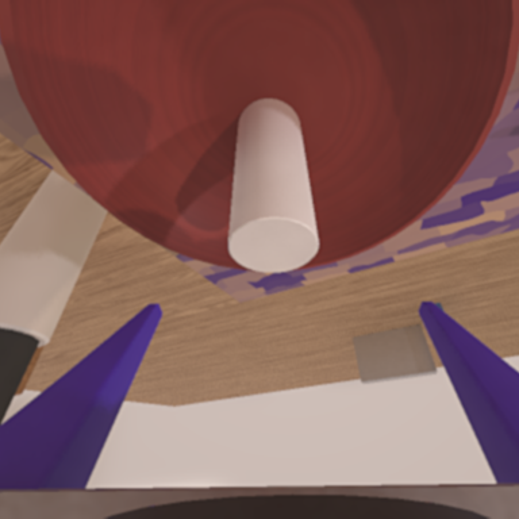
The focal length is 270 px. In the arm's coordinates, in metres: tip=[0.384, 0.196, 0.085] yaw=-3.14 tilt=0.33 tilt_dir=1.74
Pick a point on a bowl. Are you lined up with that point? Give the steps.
Bowl: at (207, 61)
Going straight down, the gripper lands at: (287, 255)
Error right in the image ≈ -0.030 m
Error up in the image ≈ 0.036 m
Image right, in the arm's axes = (cos(yaw), sin(yaw)) = (cos(-3.14), sin(-3.14)) = (-1.000, -0.002)
Image up, in the arm's axes = (-sin(yaw), cos(yaw)) = (0.002, -1.000)
Move = error right × image right + error up × image up = -0.030 × (-1.000, -0.002) + 0.036 × (0.002, -1.000) = (0.030, -0.036) m
New position = tip + move = (0.384, 0.196) + (0.030, -0.036) = (0.414, 0.160) m
Length of the move = √(0.030² + (-0.036)²) = 0.047 m
Lined up (within 0.02 m)? 0.047 ≥ 0.02, so no
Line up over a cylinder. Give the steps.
Cylinder: at (270, 192)
Going straight down, the gripper lands at: (287, 255)
Error right in the image ≈ -0.005 m
Error up in the image ≈ 0.021 m
Image right, in the arm's axes = (cos(yaw), sin(yaw)) = (cos(-3.14), sin(-3.14)) = (-1.000, -0.002)
Image up, in the arm's axes = (-sin(yaw), cos(yaw)) = (0.002, -1.000)
Move = error right × image right + error up × image up = -0.005 × (-1.000, -0.002) + 0.021 × (0.002, -1.000) = (0.005, -0.021) m
New position = tip + move = (0.384, 0.196) + (0.005, -0.021) = (0.389, 0.175) m
Length of the move = √(0.005² + (-0.021)²) = 0.022 m
Already lined up (within 0.02 m)? 0.022 ≥ 0.02, so no
